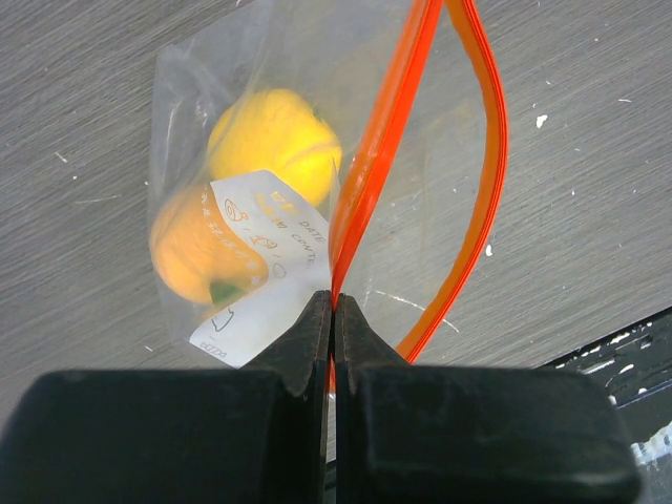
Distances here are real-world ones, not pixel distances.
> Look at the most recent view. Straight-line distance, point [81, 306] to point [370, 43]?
Point [81, 306] and point [370, 43] are 310 millimetres apart.
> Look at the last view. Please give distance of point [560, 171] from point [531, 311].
Between point [560, 171] and point [531, 311], the distance is 116 millimetres.
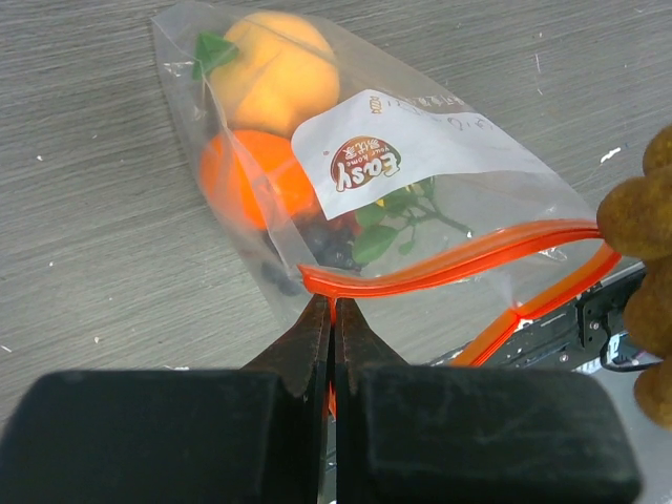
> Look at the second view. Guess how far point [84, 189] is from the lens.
The distance from the camera to point [84, 189] is 283 millimetres.
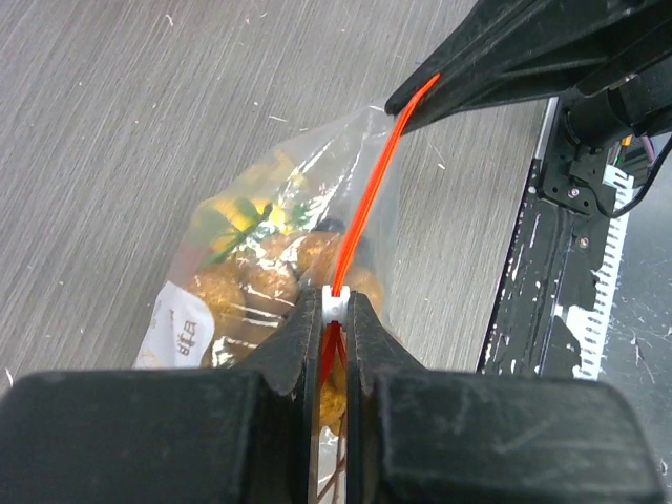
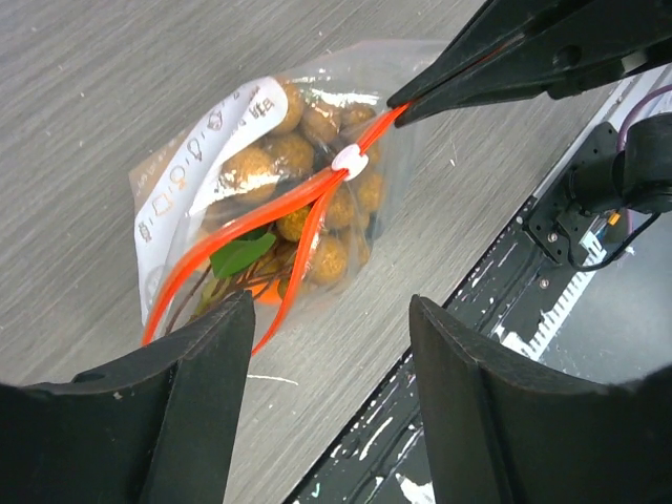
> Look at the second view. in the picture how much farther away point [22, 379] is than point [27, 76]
From the camera, point [22, 379] is more distant than point [27, 76] by 42 millimetres.
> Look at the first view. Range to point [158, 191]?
Looking through the camera, point [158, 191] is about 319 millimetres away.
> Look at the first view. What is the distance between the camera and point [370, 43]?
In camera coordinates, point [370, 43] has a depth of 300 millimetres.
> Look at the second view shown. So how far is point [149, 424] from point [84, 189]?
A string stretched from point [149, 424] to point [84, 189] would measure 304 millimetres.
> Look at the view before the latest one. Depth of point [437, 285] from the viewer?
The range from the camera to point [437, 285] is 403 millimetres.
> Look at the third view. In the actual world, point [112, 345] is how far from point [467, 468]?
The Euclidean distance from point [112, 345] to point [467, 468] measures 365 millimetres.
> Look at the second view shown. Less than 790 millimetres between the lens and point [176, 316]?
yes
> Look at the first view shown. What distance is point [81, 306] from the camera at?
Looking through the camera, point [81, 306] is about 338 millimetres away.
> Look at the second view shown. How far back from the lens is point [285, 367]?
The depth at point [285, 367] is 82 millimetres.
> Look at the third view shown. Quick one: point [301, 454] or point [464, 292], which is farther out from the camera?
Seen from the camera, of point [464, 292] and point [301, 454] the further one is point [464, 292].
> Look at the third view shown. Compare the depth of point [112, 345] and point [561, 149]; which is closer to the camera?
The nearer to the camera, of point [112, 345] and point [561, 149], is point [112, 345].
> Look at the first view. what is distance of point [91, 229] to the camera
The depth at point [91, 229] is 325 millimetres.
